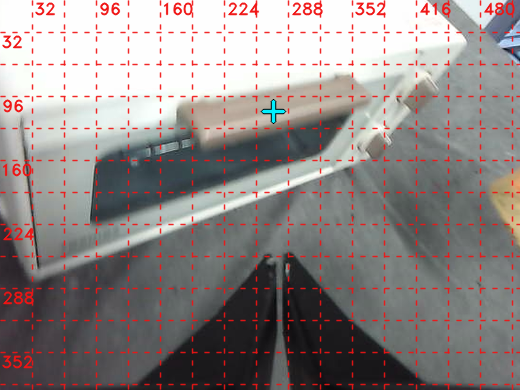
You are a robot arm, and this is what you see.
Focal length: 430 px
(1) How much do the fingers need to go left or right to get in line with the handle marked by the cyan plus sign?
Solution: 0.4cm to the left
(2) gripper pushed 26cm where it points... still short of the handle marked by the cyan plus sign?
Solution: no
